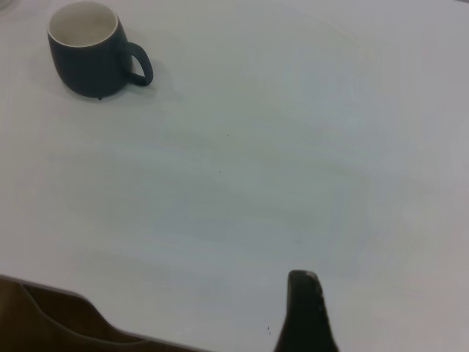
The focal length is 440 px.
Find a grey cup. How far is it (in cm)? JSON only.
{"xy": [92, 62], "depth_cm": 51.6}
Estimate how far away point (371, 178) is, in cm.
53.1
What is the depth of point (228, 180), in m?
0.526
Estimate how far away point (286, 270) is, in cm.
47.4
